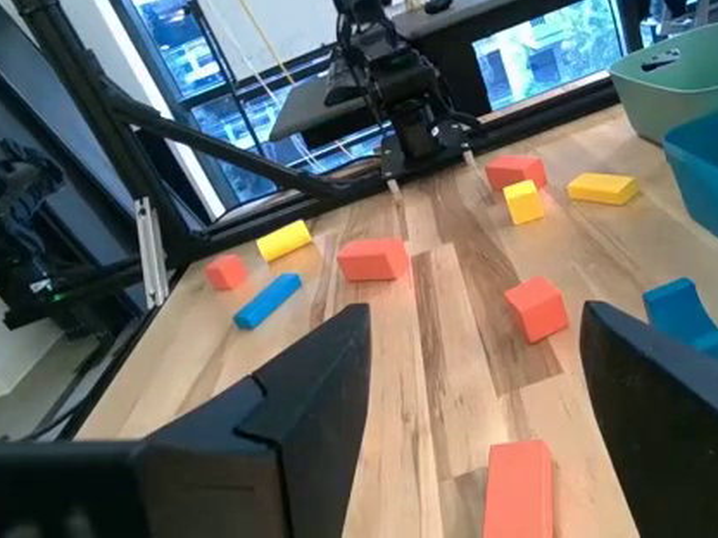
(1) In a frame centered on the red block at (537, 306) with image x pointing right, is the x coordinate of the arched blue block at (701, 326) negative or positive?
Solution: positive
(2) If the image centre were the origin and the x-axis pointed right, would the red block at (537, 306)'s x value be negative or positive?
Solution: positive
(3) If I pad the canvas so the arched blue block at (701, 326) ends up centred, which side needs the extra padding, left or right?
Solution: right
